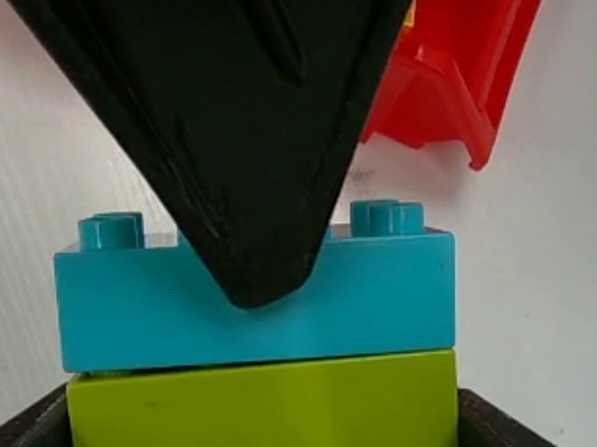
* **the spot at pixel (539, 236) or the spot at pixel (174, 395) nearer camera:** the spot at pixel (174, 395)
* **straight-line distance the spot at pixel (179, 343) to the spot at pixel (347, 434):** 3.1 centimetres
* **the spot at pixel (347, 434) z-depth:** 12.1 centimetres
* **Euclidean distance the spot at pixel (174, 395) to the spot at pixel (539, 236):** 27.8 centimetres
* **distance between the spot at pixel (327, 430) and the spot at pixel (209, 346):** 2.3 centimetres
